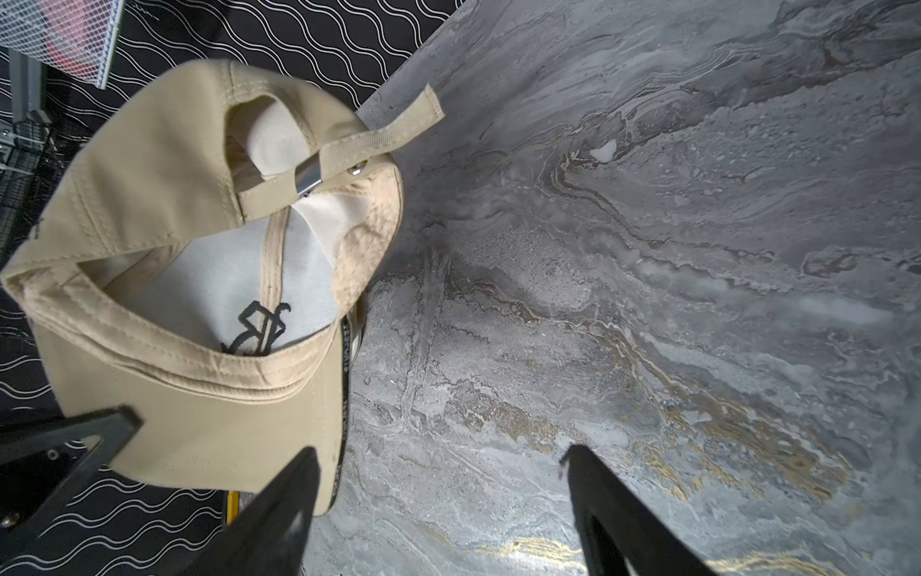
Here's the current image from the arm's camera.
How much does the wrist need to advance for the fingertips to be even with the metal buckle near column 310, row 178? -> Approx. 11.0cm
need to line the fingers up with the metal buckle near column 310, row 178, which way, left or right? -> Left
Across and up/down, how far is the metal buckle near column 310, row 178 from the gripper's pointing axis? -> Left 7.3cm / up 5.8cm
